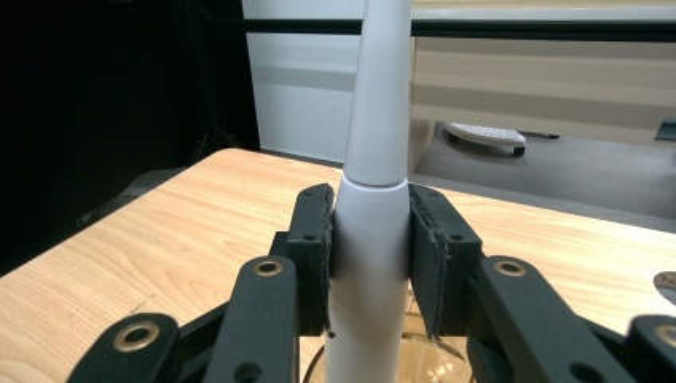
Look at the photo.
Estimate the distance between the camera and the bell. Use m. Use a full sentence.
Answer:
I don't see a bell.
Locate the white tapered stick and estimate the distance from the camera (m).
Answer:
<375, 120>, 0.082m
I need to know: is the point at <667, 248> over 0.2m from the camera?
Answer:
Yes.
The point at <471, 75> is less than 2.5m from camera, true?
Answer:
Yes.
